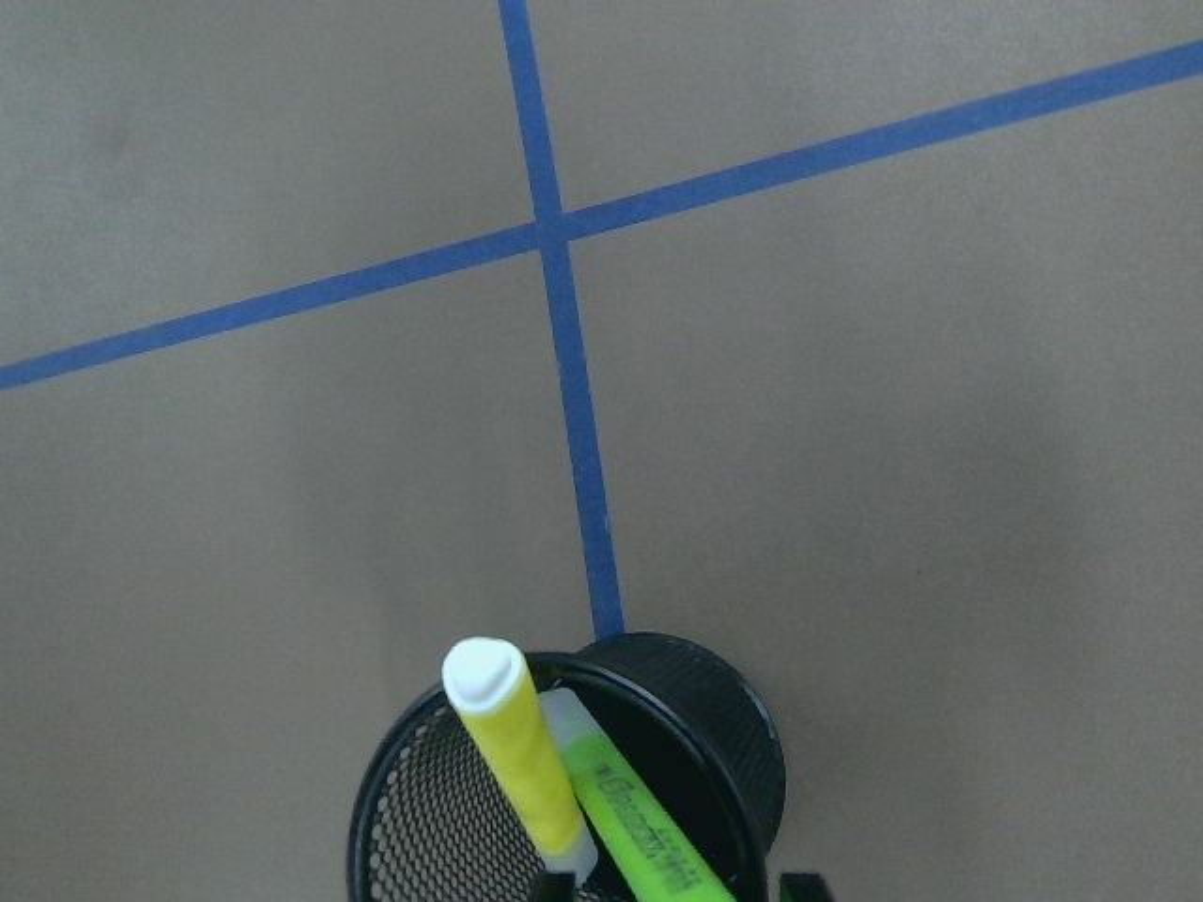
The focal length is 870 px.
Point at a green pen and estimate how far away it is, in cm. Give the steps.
Location: (658, 859)
Endpoints: (595, 830), (647, 790)
Apparent size = sqrt((647 - 595)^2 + (830 - 790)^2) = 66 px
Real size: about 1.3 cm
Distance = focal length * real size / apparent size = 870 * 1.3 / 66 = 17.1 cm
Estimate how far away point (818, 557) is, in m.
0.260
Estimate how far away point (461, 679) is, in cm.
16.1
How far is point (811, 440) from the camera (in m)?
0.265
